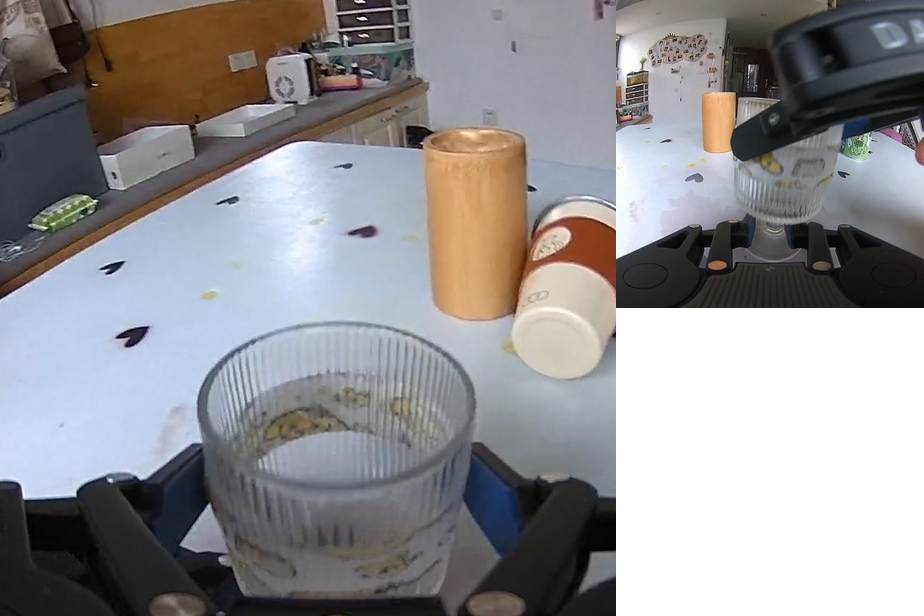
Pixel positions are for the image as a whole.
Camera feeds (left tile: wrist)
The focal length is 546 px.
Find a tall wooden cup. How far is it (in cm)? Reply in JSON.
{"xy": [475, 218], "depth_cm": 33.8}
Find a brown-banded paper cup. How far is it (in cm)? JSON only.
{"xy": [570, 286], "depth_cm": 29.3}
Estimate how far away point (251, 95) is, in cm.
241.8
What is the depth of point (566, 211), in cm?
34.1
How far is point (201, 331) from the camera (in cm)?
41.7
